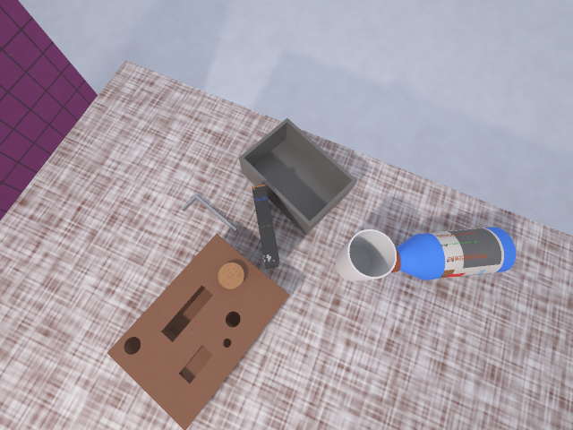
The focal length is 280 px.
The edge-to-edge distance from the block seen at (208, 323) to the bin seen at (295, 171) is 8 cm.
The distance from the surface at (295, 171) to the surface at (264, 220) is 11 cm.
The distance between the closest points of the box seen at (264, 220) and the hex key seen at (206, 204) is 3 cm.
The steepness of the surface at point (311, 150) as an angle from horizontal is 89°.
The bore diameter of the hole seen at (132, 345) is 2 cm.
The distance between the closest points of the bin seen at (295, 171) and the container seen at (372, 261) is 4 cm.
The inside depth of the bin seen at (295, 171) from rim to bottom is 4 cm.
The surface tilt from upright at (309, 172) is 90°.
